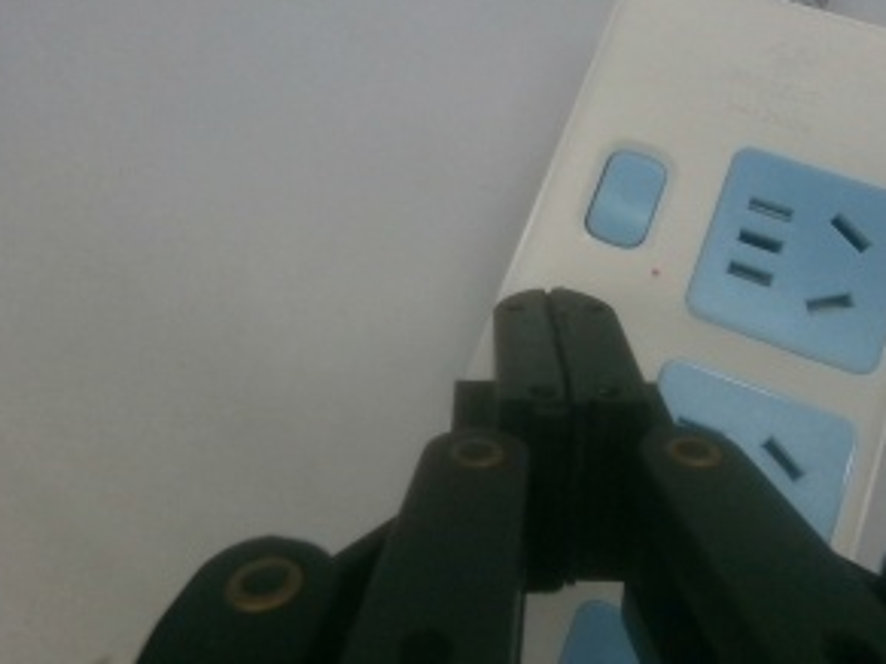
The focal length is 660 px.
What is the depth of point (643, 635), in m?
0.072
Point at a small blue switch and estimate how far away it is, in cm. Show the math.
Position in the image: (622, 211)
Opposite edges: (611, 241), (641, 158)
Apparent size = sqrt((641 - 611)^2 + (241 - 158)^2) = 88 px
Physical size: about 1.7 cm
Depth = focal length * physical size / apparent size = 660 * 1.7 / 88 = 12.8 cm
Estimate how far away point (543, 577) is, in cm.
8.0
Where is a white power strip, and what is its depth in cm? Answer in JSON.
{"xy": [738, 214], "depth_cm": 12.0}
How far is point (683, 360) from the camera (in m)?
0.115
